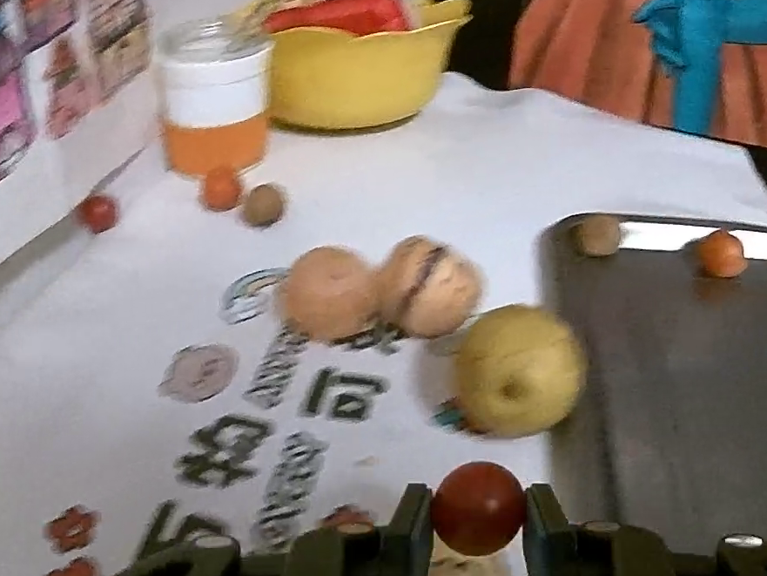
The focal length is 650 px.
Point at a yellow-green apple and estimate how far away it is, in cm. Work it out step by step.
Pixel: (518, 369)
Opposite edges: (519, 304), (519, 437)
Apparent size = 437 - 304 = 133 px
True size: about 5.2 cm
Distance from the camera = focal length * true size / apparent size = 650 * 5.2 / 133 = 25.4 cm
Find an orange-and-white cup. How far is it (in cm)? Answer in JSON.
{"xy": [214, 111], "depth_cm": 40.4}
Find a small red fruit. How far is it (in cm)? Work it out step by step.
Pixel: (479, 507)
Opposite edges: (478, 462), (478, 555)
Apparent size = 555 - 462 = 93 px
True size: about 2.2 cm
Distance from the camera = focal length * true size / apparent size = 650 * 2.2 / 93 = 15.4 cm
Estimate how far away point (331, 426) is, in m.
0.267
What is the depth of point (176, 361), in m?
0.287
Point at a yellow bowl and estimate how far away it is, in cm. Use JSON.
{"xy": [361, 75], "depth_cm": 46.4}
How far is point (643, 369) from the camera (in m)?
0.315
